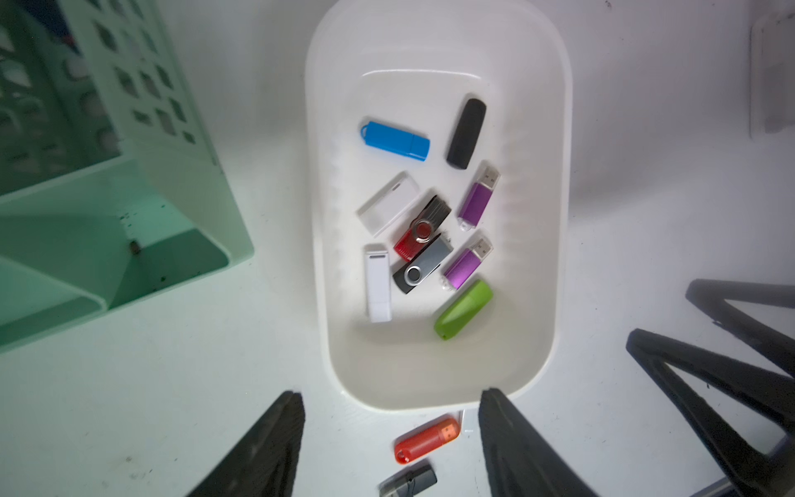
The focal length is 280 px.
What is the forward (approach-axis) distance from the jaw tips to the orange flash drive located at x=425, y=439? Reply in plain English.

Depth-wise, along the approach, the orange flash drive located at x=425, y=439 lies in front of the fingers by 9.1 centimetres.

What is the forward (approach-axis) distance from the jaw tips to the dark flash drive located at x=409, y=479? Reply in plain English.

Depth-wise, along the approach, the dark flash drive located at x=409, y=479 lies in front of the fingers by 7.7 centimetres.

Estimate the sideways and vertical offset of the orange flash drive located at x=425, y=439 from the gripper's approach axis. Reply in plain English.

The alignment correction needed for the orange flash drive located at x=425, y=439 in the tool frame is 2.8 centimetres to the right and 17.7 centimetres down.

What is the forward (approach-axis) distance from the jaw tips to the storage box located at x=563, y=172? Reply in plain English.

Depth-wise, along the approach, the storage box located at x=563, y=172 lies in front of the fingers by 12.2 centimetres.

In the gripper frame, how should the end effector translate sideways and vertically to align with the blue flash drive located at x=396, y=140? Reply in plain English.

The in-plane displacement from the gripper axis to the blue flash drive located at x=396, y=140 amounts to 0.1 centimetres to the right and 5.9 centimetres up.

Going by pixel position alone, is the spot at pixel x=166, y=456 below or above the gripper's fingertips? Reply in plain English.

In the picture, the spot at pixel x=166, y=456 is below the gripper's fingertips.

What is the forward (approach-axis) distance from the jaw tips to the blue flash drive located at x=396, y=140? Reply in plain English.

Depth-wise, along the approach, the blue flash drive located at x=396, y=140 lies in front of the fingers by 16.6 centimetres.

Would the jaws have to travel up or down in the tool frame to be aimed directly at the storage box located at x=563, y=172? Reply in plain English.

For pointing at the storage box located at x=563, y=172, the required vertical shift in the end effector's frame is up.

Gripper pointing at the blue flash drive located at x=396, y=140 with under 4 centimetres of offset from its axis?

no

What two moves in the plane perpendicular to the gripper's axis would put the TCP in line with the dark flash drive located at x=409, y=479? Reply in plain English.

In the end effector's frame, pointing the fingers straight at the dark flash drive located at x=409, y=479 calls for a shift of 1.3 centimetres to the right and 21.1 centimetres down.

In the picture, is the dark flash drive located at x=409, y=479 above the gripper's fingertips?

No.

